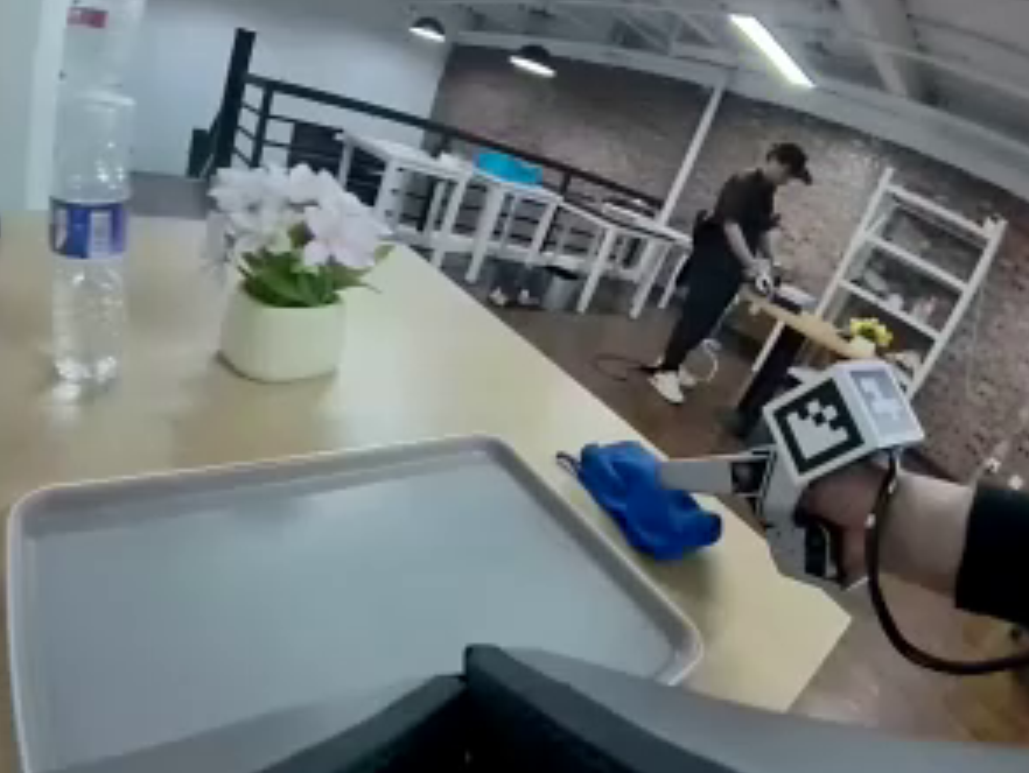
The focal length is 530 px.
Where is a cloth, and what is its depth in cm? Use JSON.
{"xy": [652, 501], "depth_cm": 45.4}
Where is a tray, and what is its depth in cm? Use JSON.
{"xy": [323, 561], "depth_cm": 32.4}
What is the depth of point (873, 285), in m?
3.779
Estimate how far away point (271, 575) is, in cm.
30.1
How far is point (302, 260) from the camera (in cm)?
43.5
